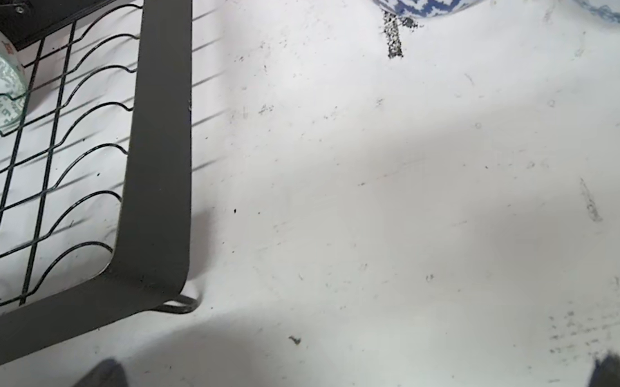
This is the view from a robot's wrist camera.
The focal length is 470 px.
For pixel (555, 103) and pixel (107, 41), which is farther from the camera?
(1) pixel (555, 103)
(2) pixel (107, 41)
2
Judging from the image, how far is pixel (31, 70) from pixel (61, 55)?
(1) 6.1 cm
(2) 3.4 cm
2
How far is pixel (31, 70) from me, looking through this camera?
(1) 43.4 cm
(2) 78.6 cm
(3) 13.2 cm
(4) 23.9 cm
1
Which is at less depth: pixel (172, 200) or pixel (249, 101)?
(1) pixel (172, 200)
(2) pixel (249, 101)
1
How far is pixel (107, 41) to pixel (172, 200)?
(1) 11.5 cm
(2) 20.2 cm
2
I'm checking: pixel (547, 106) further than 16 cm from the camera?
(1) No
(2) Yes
2
